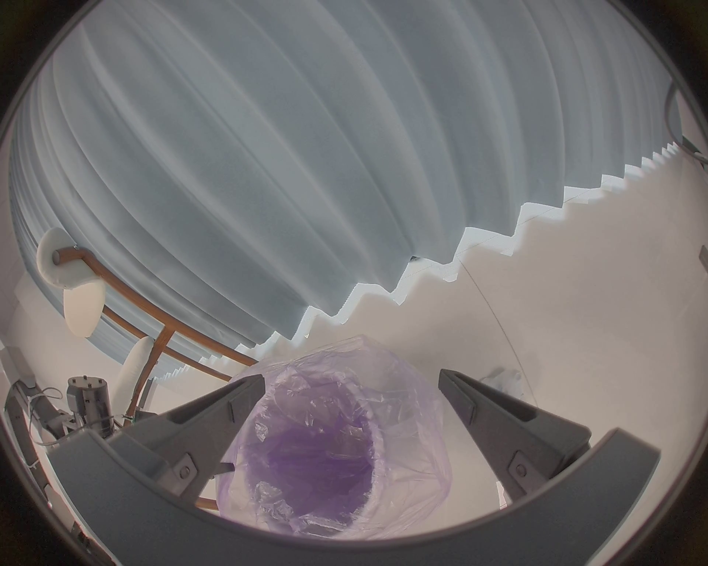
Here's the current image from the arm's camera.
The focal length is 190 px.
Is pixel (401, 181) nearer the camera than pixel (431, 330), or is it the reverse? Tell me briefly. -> Pixel (401, 181) is closest.
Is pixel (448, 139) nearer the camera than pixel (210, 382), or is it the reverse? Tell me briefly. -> Pixel (448, 139) is closest.
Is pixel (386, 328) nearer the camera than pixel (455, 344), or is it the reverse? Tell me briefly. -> Pixel (455, 344) is closest.
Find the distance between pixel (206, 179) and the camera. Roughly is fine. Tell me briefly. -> It's 31 cm away.
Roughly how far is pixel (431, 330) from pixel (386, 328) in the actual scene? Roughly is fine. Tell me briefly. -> The distance is about 12 cm.
